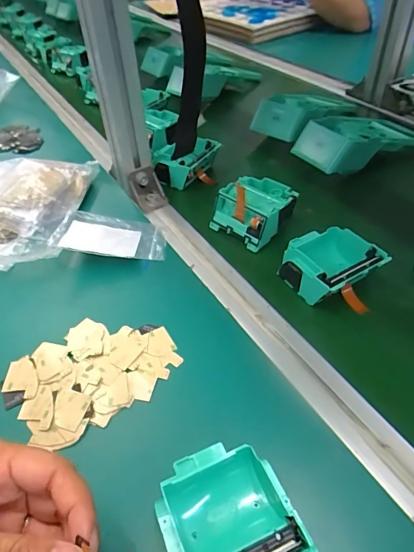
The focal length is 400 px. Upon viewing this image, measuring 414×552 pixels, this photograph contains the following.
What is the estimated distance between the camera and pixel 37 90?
839 mm

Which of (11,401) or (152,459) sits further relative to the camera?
(11,401)

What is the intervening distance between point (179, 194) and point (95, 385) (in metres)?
0.305

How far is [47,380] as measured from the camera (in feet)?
1.073

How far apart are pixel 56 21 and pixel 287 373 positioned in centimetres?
140.2

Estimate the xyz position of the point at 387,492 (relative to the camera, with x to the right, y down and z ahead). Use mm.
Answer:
(118, 141, 260)

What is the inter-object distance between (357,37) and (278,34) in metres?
0.189

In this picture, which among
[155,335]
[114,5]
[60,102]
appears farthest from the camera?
[60,102]

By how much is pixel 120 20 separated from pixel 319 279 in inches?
12.83

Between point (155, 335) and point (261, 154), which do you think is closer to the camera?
point (155, 335)

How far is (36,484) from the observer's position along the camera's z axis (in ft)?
0.652

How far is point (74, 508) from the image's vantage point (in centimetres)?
18.9

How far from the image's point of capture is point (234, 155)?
0.615 metres

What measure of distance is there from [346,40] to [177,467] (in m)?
1.064

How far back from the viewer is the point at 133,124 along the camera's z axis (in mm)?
469

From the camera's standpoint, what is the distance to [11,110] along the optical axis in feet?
2.534

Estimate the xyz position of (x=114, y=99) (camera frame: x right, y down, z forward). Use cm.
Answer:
(-10.3, -19.5, 44.4)

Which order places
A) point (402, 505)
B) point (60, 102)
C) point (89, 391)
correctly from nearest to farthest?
1. point (402, 505)
2. point (89, 391)
3. point (60, 102)

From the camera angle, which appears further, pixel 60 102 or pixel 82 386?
pixel 60 102

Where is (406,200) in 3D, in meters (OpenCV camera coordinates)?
(0.244, -0.092, 0.500)

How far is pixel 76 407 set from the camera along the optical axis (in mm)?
307

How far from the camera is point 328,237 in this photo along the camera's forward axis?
0.406 m

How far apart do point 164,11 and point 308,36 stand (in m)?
0.491
